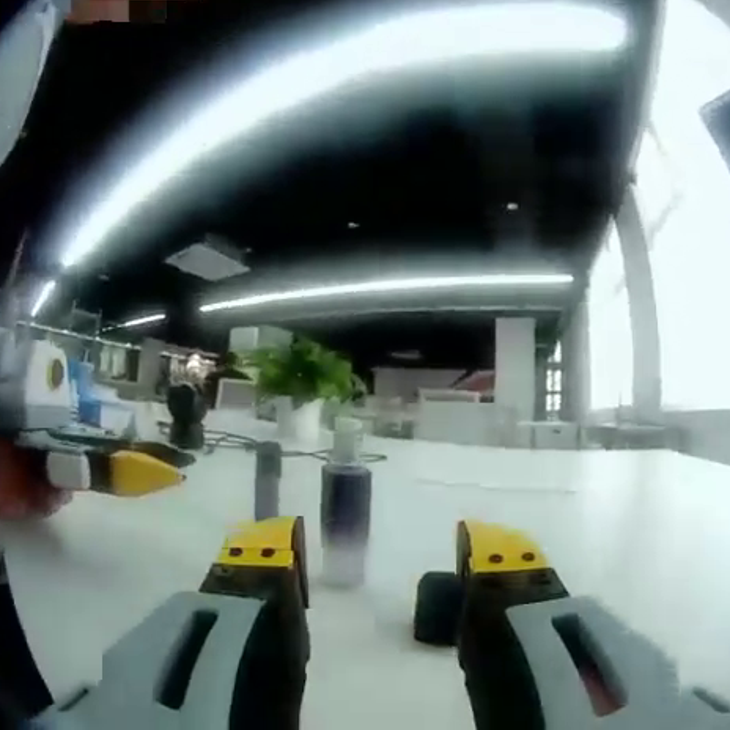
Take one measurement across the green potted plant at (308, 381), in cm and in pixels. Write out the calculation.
True span ≈ 25.8 cm
Opposite edges: (274, 401), (348, 360)
Span in the image = √((348 − 274)² + (401 − 360)²) = 85 px
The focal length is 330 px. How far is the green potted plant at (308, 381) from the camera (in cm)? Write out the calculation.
Distance = focal length × true span / span in the image = 330 × 25.8 / 85 = 100.2 cm
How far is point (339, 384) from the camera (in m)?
0.949
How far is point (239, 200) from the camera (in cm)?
262.6
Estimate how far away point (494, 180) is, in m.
2.383
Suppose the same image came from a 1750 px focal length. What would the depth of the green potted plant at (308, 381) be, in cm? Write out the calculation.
Distance = focal length × true span / span in the image = 1750 × 25.8 / 85 = 531.2 cm
